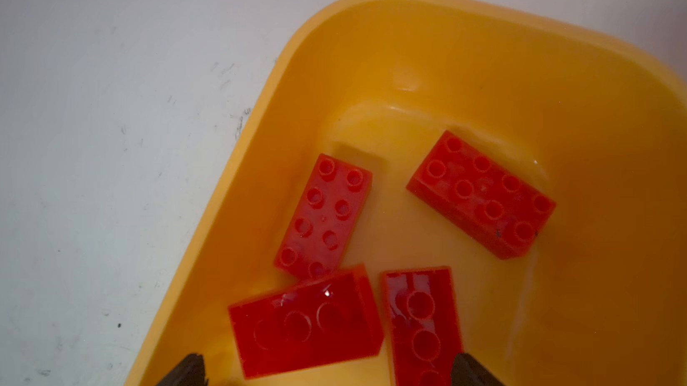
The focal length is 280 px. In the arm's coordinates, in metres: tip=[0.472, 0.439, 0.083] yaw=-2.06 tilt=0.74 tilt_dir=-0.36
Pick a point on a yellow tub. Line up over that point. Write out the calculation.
Yellow tub: pixel (589, 70)
Where the gripper would land: (329, 352)
Gap right in the picture ≈ 0.109 m
Gap up in the picture ≈ 0.102 m
Picture right, in the arm's axes = (cos(yaw), sin(yaw)) = (cos(-2.06), sin(-2.06)) = (-0.470, -0.883)
Picture up, in the arm's axes = (-sin(yaw), cos(yaw)) = (0.883, -0.470)
Move = gap right · picture right + gap up · picture up = 0.109 · (-0.470, -0.883) + 0.102 · (0.883, -0.470) = (0.039, -0.144) m
Goal = tip + move = (0.472, 0.439) + (0.039, -0.144) = (0.511, 0.295) m
Length of the move = √(0.039² + (-0.144)²) = 0.149 m
Lined up to begin with (within 0.02 m)? 0.149 ≥ 0.02, so no
